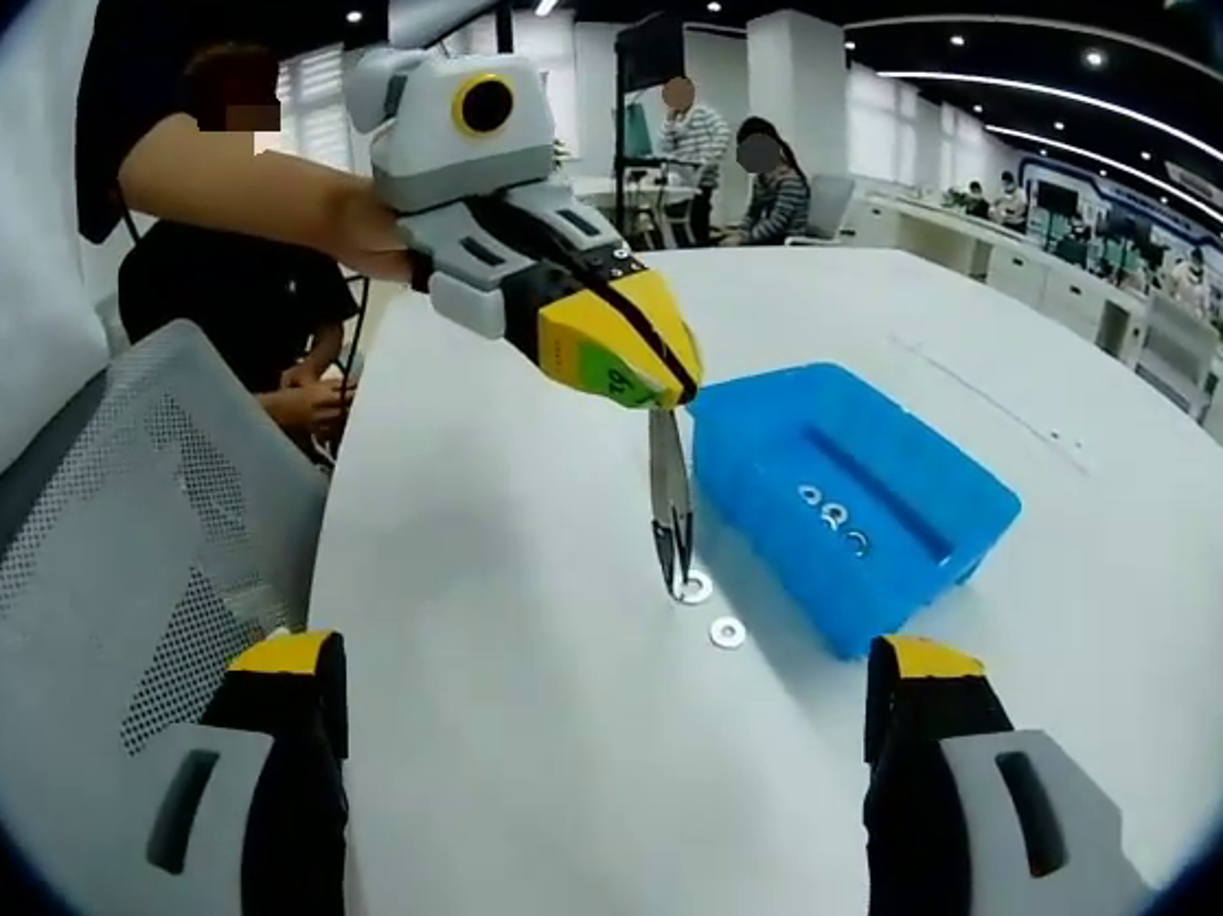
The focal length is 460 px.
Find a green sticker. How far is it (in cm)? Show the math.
Location: (606, 375)
Opposite edges: (579, 362), (656, 394)
Span in the image = √((656 − 579)² + (394 − 362)²) = 83 px
Physical span ≈ 2.6 cm
Depth = focal length × physical span ÷ span in the image = 460 × 2.6 ÷ 83 = 14.4 cm
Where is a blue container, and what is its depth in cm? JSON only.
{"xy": [801, 441], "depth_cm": 30.0}
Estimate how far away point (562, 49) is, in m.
3.216
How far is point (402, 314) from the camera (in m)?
0.569
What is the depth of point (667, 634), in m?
0.189
